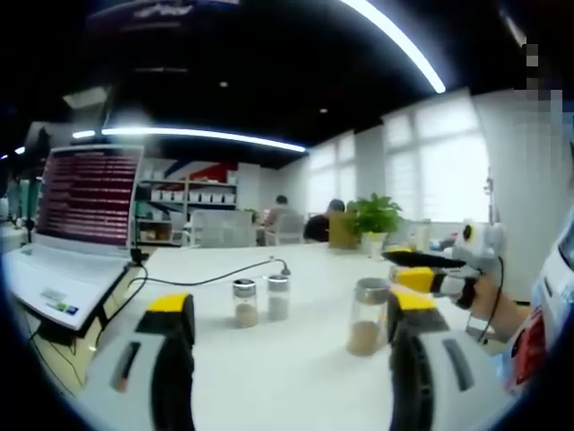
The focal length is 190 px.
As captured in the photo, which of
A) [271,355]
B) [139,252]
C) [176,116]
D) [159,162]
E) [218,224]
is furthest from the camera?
[159,162]

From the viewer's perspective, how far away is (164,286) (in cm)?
42.8

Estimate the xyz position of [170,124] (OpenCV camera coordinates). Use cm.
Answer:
(-254.0, -185.5, 299.5)

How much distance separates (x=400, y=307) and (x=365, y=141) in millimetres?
3538

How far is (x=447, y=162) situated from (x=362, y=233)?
193.0 centimetres

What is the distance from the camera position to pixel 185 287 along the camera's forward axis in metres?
0.456

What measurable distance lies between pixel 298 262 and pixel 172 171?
16.741 feet

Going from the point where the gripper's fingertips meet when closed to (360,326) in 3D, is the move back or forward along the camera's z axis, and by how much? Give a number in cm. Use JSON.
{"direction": "forward", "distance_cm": 10.8}

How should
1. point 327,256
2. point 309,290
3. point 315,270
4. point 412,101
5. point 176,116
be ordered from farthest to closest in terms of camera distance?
point 176,116
point 412,101
point 327,256
point 315,270
point 309,290

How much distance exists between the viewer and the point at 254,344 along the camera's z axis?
0.260 meters

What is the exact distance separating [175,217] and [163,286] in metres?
3.159

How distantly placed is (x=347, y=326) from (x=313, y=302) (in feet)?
0.457

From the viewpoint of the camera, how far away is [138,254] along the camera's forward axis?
2419mm

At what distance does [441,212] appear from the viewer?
1887mm

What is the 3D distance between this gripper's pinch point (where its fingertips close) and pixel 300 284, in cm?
49.4

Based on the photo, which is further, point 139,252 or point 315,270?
point 139,252

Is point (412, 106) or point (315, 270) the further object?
point (412, 106)

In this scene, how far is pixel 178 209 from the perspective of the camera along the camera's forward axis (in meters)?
4.414

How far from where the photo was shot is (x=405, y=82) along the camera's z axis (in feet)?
6.333

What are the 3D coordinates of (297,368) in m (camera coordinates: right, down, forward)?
(0.008, 0.226, 0.203)

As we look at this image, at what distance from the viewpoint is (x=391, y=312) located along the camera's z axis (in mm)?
88

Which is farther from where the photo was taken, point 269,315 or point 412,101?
point 412,101

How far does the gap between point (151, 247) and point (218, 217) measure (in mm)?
3594

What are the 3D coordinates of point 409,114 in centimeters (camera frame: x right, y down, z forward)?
(184.1, -154.5, 221.4)

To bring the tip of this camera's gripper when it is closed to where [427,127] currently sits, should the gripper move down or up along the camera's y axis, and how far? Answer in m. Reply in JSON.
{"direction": "up", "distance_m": 1.297}

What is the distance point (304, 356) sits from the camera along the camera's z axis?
23.2 cm

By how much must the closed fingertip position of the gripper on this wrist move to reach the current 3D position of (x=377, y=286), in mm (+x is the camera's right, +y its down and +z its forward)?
(127, 57, 114)
